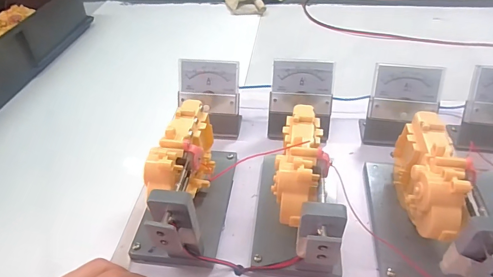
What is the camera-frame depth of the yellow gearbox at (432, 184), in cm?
25.2
